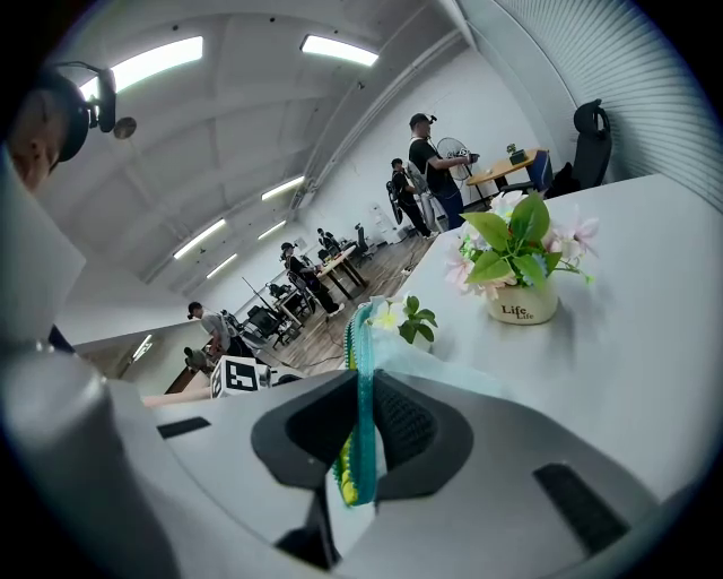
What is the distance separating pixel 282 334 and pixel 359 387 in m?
3.986

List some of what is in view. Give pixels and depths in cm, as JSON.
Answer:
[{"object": "pot", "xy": [523, 304], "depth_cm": 20.0}]

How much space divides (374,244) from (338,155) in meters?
2.661

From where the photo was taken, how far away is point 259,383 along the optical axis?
235 millimetres

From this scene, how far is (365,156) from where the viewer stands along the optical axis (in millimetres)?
3558

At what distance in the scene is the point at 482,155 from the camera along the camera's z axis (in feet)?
7.031

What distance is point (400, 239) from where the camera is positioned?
441.5 centimetres

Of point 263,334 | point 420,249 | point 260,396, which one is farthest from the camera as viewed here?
point 263,334

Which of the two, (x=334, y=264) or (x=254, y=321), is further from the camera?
(x=254, y=321)

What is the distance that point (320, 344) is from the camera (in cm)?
244.3

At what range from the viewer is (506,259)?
145 millimetres

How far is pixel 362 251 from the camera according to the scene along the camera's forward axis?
4.740 metres

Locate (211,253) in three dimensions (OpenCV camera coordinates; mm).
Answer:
(-4592, -1011, 3992)

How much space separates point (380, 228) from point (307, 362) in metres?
3.830

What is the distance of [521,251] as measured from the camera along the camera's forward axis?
15.7 cm

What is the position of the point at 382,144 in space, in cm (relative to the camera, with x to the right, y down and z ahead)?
(35.1, -320.7, 313.8)

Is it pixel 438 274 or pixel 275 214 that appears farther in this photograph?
pixel 275 214

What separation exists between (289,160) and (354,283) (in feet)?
11.330
